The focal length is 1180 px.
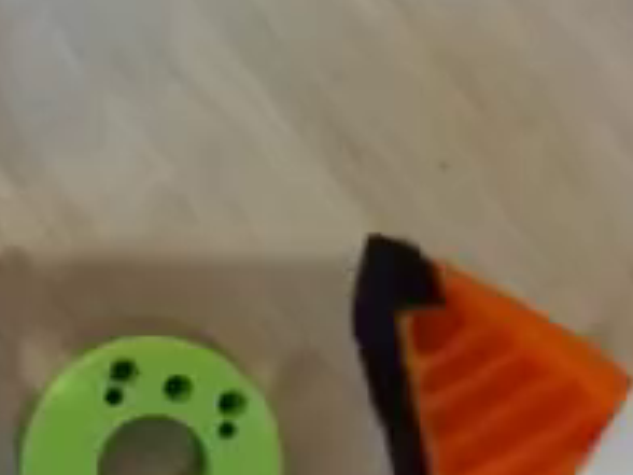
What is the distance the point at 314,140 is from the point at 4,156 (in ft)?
0.36

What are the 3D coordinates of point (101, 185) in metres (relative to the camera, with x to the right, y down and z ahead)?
(-0.076, -0.018, 0.413)

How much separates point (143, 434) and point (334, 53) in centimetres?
15.3

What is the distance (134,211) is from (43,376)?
0.07 m

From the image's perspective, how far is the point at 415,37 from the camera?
17.37 inches

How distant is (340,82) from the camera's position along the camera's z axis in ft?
1.43

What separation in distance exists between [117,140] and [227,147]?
1.55 inches

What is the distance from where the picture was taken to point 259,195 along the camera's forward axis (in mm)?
426

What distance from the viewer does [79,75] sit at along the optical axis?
1.354ft

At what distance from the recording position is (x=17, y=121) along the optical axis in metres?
0.41

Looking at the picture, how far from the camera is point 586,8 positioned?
456 millimetres

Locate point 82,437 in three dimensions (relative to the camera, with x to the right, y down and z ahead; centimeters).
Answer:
(-7.8, 6.7, 39.0)

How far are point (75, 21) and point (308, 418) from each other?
16.4 cm

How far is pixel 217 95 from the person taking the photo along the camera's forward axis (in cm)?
42.4

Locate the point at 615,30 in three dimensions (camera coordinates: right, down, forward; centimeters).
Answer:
(10.7, -7.7, 45.8)

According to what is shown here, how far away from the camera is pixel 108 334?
16.19 inches

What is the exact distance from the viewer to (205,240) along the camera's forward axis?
421 mm
